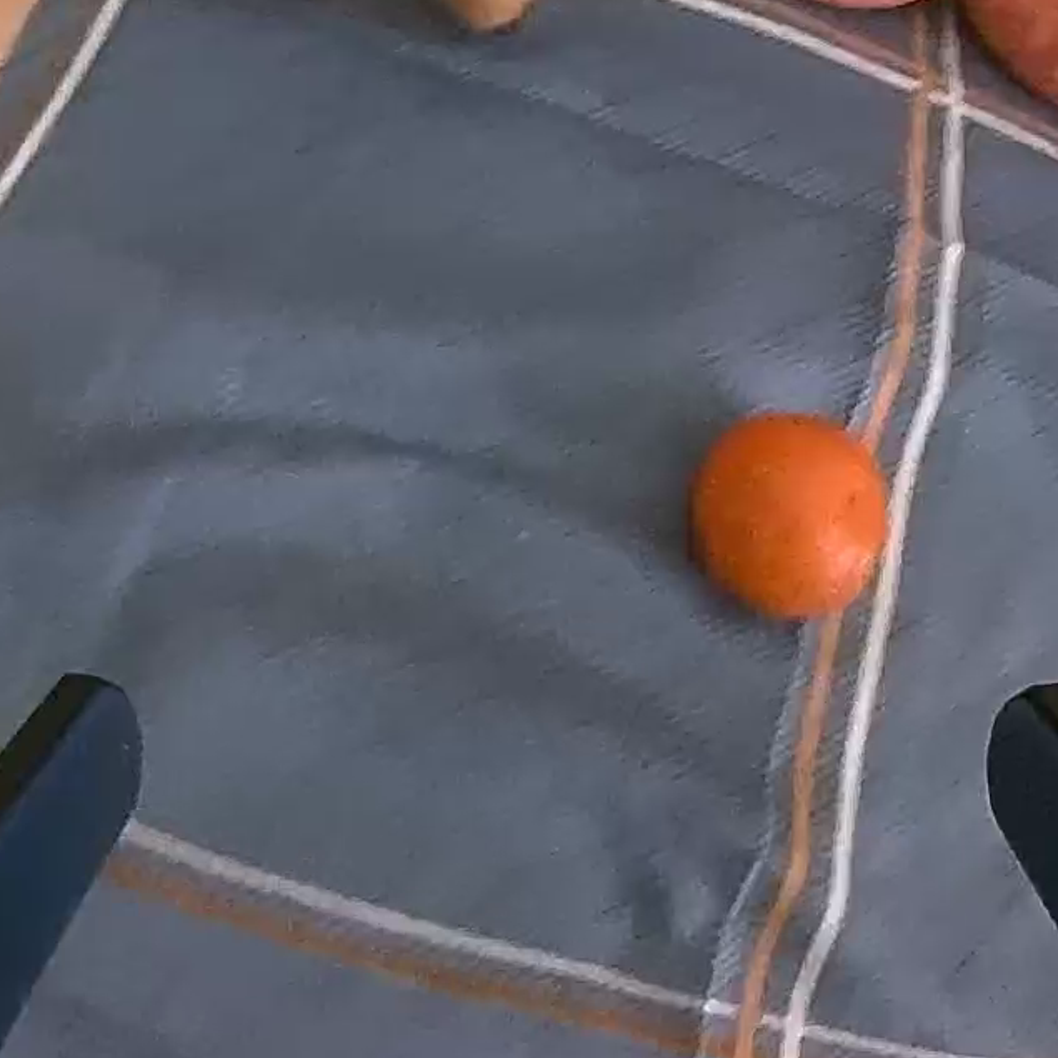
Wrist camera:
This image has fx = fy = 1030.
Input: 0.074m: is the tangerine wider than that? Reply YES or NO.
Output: NO.
